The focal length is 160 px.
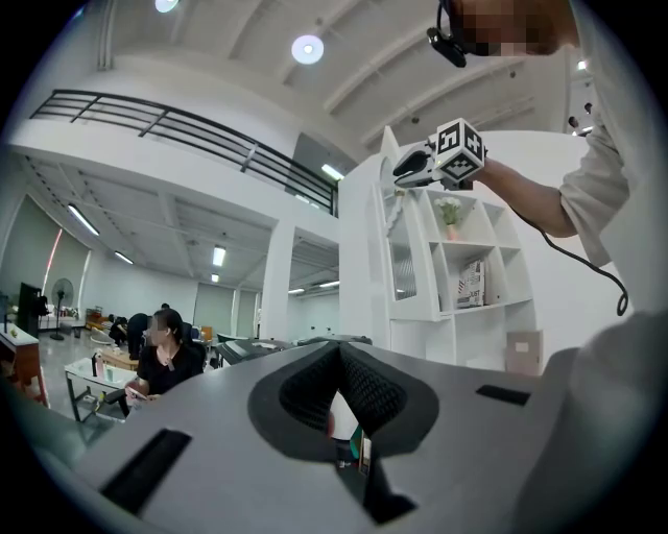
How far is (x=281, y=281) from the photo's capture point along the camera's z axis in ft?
5.496

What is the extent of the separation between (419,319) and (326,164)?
477.5 centimetres

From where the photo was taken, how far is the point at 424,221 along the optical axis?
66.6cm

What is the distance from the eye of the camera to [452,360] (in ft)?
1.616

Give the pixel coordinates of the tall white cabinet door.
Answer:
(408, 259)

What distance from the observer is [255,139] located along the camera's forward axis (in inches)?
80.14

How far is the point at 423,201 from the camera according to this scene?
702 millimetres

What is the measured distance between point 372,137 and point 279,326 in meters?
5.493

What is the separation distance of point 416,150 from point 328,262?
3389mm

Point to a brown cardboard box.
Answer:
[524, 352]

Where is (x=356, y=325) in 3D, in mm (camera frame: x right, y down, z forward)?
(242, 764, 1870)

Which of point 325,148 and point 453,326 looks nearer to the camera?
point 453,326

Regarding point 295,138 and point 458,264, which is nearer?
point 458,264

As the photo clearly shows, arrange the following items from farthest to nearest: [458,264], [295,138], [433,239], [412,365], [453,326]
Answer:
1. [295,138]
2. [458,264]
3. [433,239]
4. [453,326]
5. [412,365]

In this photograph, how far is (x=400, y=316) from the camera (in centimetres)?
44.6

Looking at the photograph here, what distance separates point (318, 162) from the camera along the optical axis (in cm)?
396.3

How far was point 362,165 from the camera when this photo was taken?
7.950 ft

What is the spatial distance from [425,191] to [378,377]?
902 mm

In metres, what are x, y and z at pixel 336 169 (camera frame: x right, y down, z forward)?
(-0.007, -2.801, 4.239)
